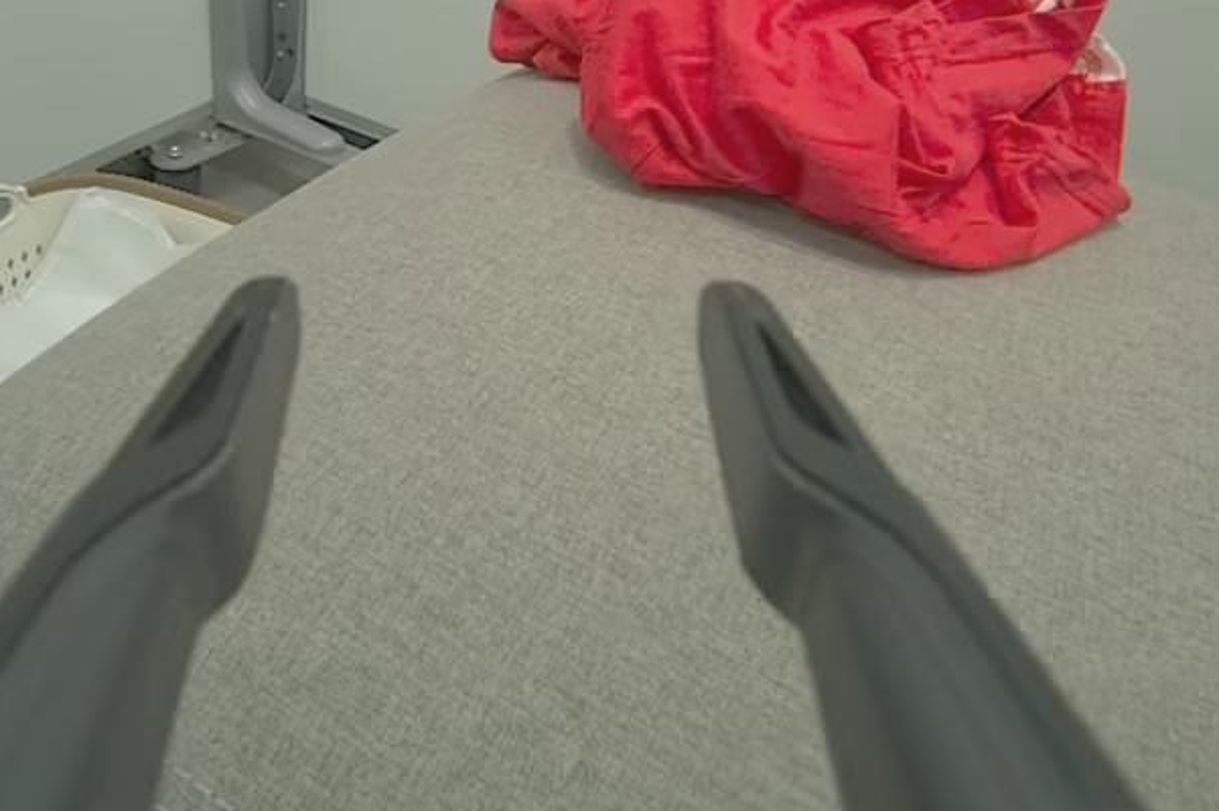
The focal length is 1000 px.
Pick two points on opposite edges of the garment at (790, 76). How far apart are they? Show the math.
Actual size ≈ 31.0 cm
Edge pixels: (493, 18), (1122, 141)
Size in the image = √((1122 - 493)² + (141 - 18)²) = 641 px
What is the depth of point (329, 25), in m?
1.069
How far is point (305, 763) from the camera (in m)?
0.222
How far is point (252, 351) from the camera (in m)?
0.093
